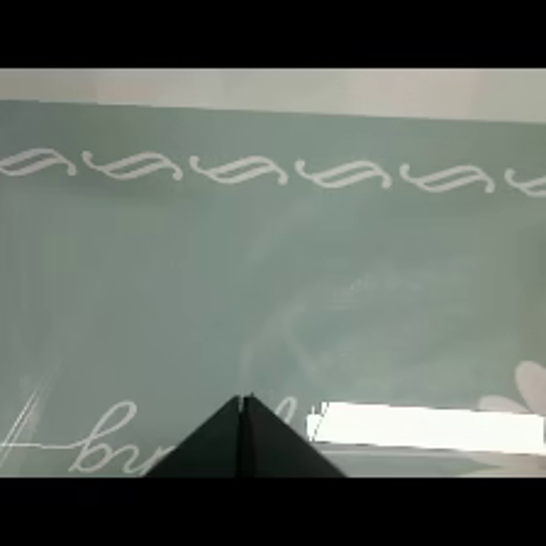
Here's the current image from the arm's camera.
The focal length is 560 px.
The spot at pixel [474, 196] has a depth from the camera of 213 mm.
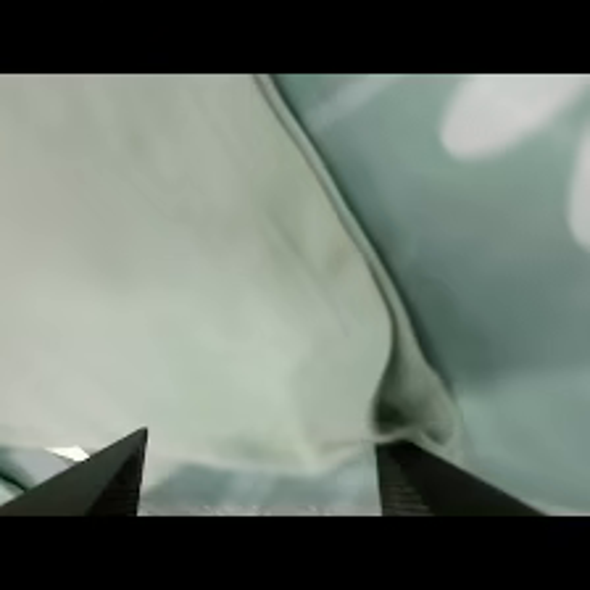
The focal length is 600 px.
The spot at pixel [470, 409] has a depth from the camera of 179 mm.
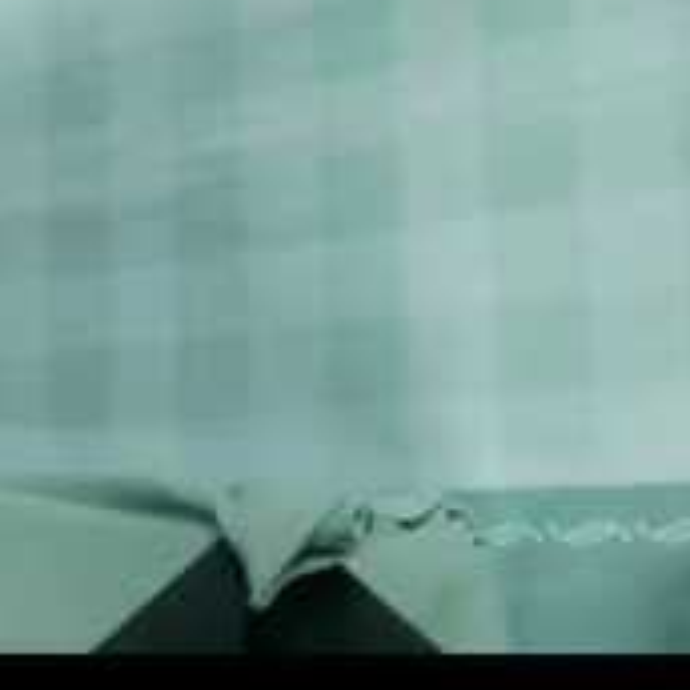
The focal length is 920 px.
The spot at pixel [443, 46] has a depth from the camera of 460 mm.
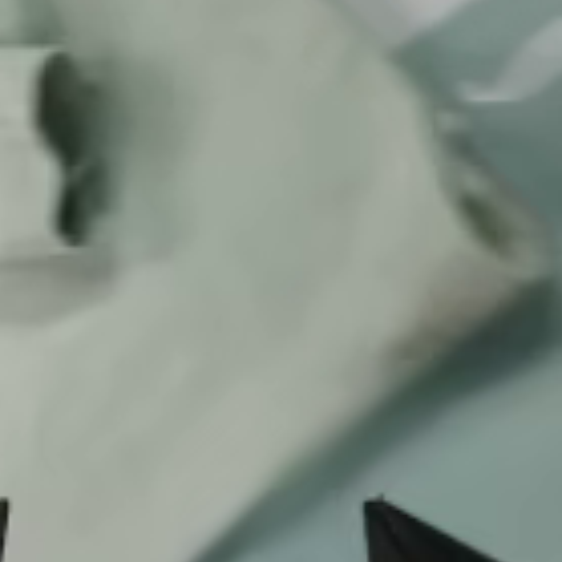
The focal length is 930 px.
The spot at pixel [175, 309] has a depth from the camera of 289 mm.
